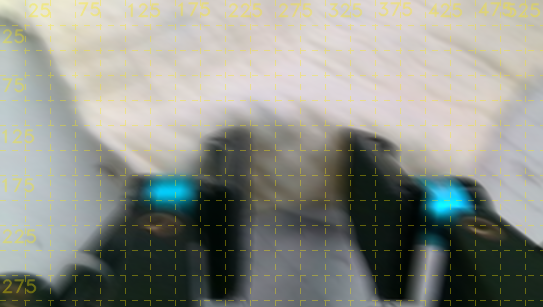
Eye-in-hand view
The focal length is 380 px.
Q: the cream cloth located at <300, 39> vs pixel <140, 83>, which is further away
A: the cream cloth located at <300, 39>
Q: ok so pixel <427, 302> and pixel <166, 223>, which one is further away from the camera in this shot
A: pixel <427, 302>
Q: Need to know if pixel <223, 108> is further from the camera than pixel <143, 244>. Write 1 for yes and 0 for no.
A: 1
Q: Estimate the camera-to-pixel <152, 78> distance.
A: about 118 mm
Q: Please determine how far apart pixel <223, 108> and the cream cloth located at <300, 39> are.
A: about 68 mm
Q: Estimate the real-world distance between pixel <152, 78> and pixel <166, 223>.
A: about 62 mm
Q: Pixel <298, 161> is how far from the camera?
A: about 100 mm
